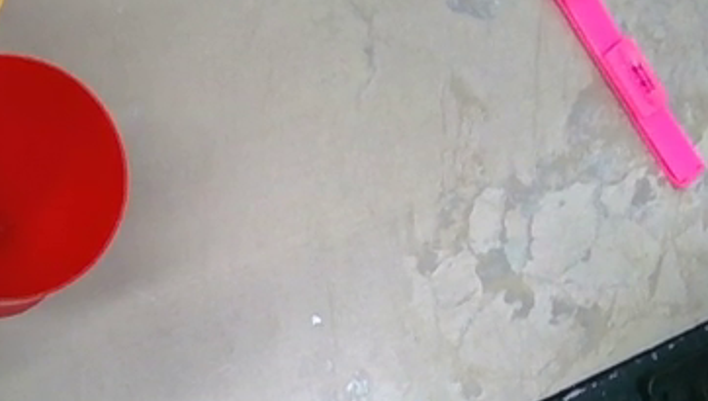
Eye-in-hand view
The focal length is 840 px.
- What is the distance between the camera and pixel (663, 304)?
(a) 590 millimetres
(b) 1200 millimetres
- a
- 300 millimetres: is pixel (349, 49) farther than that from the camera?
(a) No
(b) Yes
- b
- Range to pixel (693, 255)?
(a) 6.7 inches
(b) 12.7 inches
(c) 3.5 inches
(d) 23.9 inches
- d
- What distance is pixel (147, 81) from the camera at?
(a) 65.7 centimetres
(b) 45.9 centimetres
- b
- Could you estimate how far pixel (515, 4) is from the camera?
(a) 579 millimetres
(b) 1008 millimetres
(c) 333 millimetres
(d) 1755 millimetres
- a
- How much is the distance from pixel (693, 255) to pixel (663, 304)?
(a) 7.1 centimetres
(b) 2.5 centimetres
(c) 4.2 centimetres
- c
